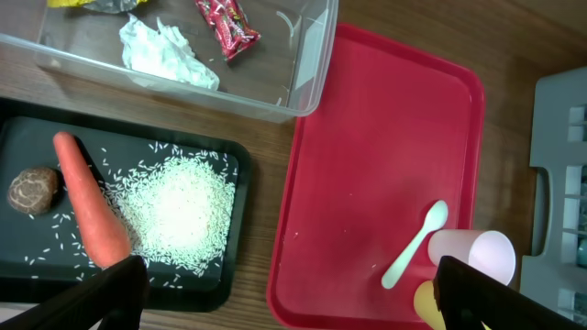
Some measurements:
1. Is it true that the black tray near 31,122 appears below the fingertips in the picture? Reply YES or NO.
NO
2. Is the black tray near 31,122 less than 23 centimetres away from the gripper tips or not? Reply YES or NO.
NO
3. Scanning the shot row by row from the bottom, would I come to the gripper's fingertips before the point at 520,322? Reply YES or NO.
NO
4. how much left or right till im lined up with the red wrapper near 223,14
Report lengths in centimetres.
left 8.4
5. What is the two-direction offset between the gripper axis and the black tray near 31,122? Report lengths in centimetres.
left 27.9 and down 2.4
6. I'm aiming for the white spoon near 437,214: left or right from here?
right
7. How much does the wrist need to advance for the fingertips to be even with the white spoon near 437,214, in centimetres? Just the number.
29.0
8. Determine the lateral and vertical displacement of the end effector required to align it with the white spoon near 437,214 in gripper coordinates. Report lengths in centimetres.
right 21.1 and down 18.5
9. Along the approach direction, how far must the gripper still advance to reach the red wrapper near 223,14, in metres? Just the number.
0.322
